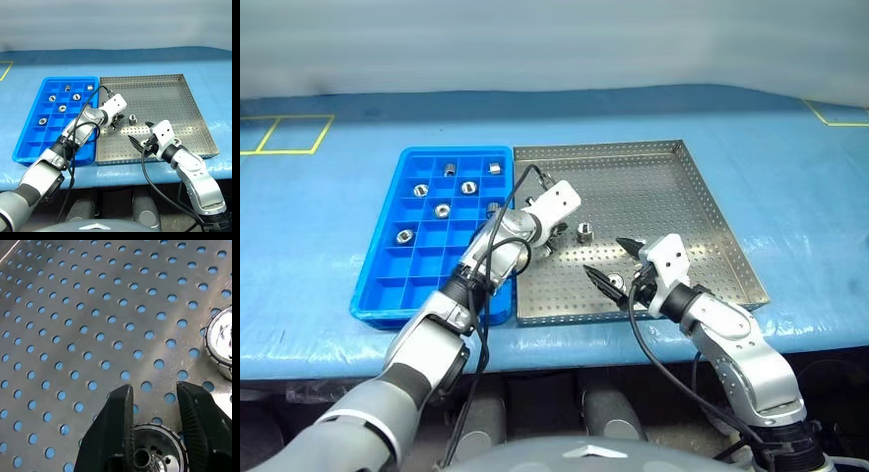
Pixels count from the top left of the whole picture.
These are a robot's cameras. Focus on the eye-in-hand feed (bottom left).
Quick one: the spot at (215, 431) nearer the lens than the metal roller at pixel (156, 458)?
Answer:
Yep.
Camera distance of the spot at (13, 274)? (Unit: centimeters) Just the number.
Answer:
22.5
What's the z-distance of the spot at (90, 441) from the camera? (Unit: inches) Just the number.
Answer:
2.7
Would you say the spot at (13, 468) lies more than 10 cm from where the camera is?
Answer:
Yep.
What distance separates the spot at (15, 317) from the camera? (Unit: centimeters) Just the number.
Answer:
20.0
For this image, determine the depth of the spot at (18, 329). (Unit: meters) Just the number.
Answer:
0.193
